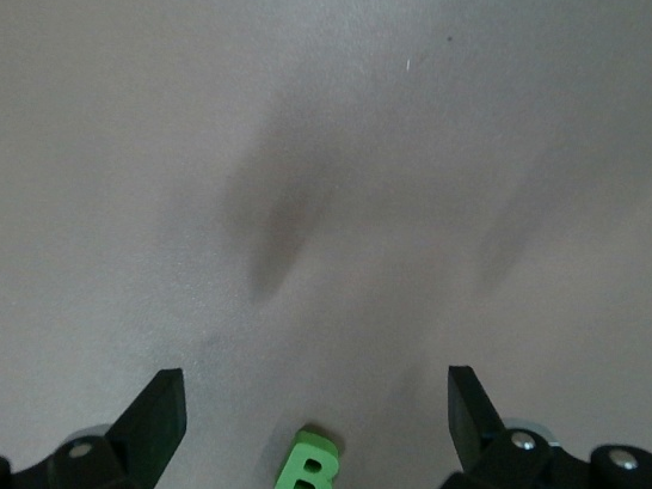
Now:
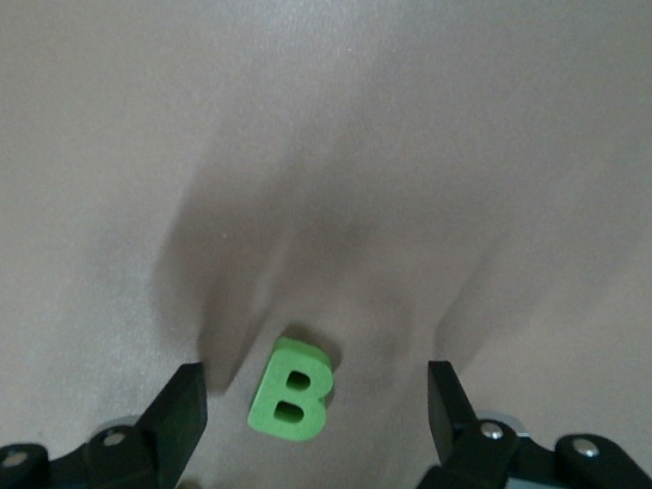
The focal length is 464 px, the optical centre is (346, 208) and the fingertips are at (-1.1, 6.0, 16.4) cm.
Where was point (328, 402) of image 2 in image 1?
[335, 480]
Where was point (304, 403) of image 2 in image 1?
[316, 481]
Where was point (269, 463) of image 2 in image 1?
out of view
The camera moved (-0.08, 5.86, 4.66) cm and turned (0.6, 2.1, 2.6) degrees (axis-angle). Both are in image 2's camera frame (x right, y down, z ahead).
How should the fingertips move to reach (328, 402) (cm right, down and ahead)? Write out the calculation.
Same point in image 1: (335, 480)
Lens distortion: small
Corrected for the turn = (335, 480) rotated by (-0.6, -2.1, -2.6) degrees = (330, 487)
Parallax in y = 487 - 402 = 85 px
Pixels from centre = 487 - 208 = 279 px
Depth = (focal length × move down - pixels from centre × move ahead) / parallax = (464 × 5.86 - 279 × 4.66) / 85 = (2719.04 - 1300.14) / 85 = 1418.9 / 85 = 16.7 cm
Right of the camera = (x - centre x) × depth / focal length = (328 - 346) × 16.7 / 464 = -0.6 cm
Down from the camera = (y - centre y) × depth / focal length = (402 - 208) × 16.7 / 464 = 7.0 cm
From the fingertips = (right, down, depth) - fingertips = (-0.6, 7.0, 16.7) - (-1.1, 6.0, 16.4) = (0.5, 1.0, 0.3) cm
Between the fingers? maybe
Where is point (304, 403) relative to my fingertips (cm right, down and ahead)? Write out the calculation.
Same point in image 1: (316, 481)
Lens distortion: small
Corrected for the turn = (316, 481) rotated by (-0.6, -2.1, -2.6) degrees = (311, 490)
Parallax in y = 490 - 403 = 87 px
Pixels from centre = 490 - 208 = 282 px
Depth = (focal length × move down - pixels from centre × move ahead) / parallax = (464 × 5.86 - 282 × 4.66) / 87 = (2719.04 - 1314.12) / 87 = 1404.92 / 87 = 16.1 cm
Right of the camera = (x - centre x) × depth / focal length = (304 - 346) × 16.1 / 464 = -1.5 cm
Down from the camera = (y - centre y) × depth / focal length = (403 - 208) × 16.1 / 464 = 6.8 cm
From the fingertips = (right, down, depth) - fingertips = (-1.5, 6.8, 16.1) - (-1.1, 6.0, 16.4) = (-0.4, 0.8, -0.3) cm
Between the fingers? yes
